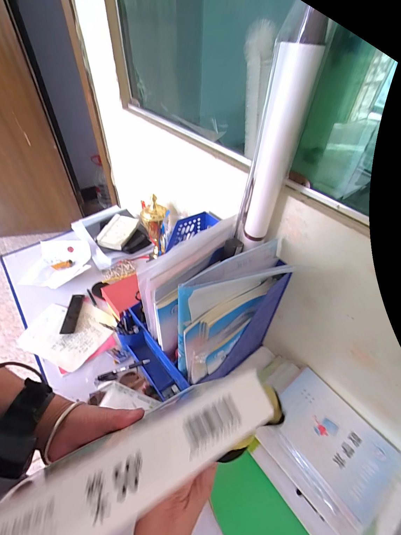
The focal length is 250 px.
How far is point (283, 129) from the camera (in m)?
0.382
